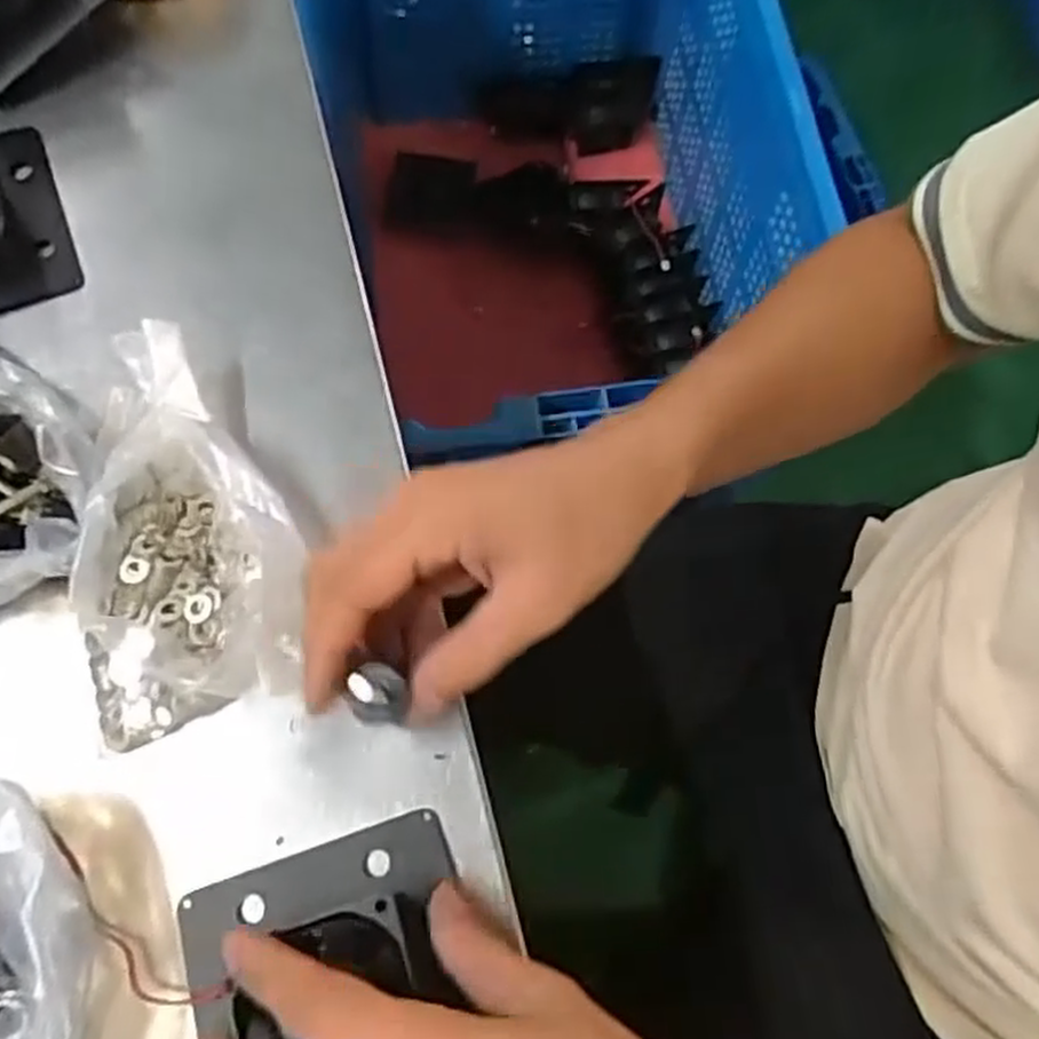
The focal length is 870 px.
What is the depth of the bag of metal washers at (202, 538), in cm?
34.4
